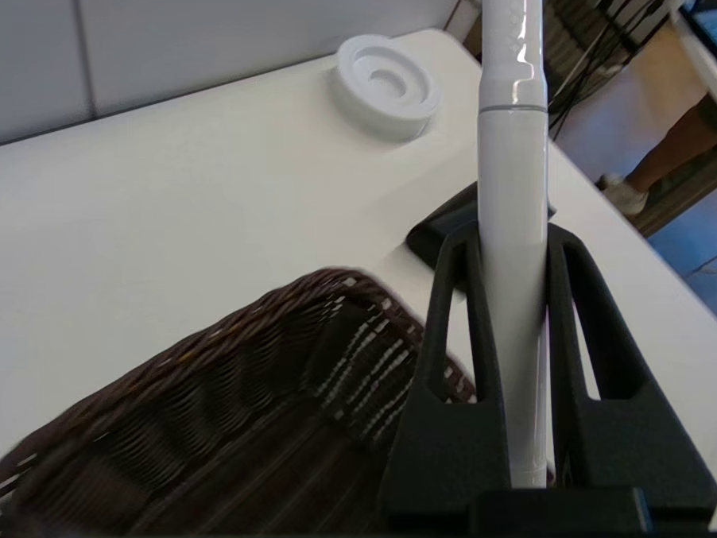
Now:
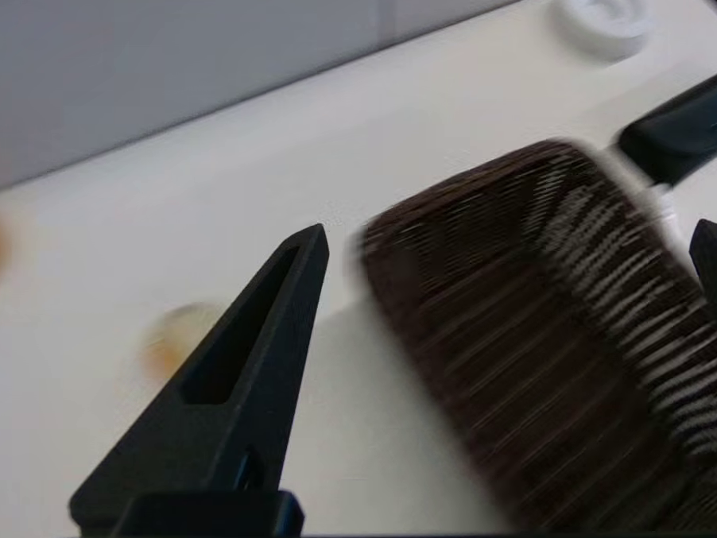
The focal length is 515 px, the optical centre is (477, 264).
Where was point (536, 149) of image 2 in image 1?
[303, 287]
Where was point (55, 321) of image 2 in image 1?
out of view
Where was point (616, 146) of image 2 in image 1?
[408, 248]
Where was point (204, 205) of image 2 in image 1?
out of view
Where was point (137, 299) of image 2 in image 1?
out of view
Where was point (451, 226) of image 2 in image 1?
[181, 410]
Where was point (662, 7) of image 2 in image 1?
[448, 85]
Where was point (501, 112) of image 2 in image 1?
[265, 207]
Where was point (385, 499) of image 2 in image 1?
out of view
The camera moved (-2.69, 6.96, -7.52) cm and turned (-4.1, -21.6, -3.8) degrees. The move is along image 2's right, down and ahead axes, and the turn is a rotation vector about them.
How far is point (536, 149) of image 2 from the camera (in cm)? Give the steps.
Match in image 1: (303, 287)
Lens distortion: small
With the camera's turn undone = (303, 287) rotated by (4.1, 21.6, 3.8) degrees = (503, 245)
Shift in y = 245 - 149 = 96 px
Pixels from centre = 245 - 264 = -19 px
Depth = (focal length · move down - pixels from centre · move ahead) / shift = (515 · 6.96 - (-19) · (-7.52)) / 96 = (3584.4 - 142.88) / 96 = 3441.52 / 96 = 35.8 cm
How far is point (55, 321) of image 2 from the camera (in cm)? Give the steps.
Match in image 1: out of view, so can't triangulate
Depth ≈ 36.5 cm
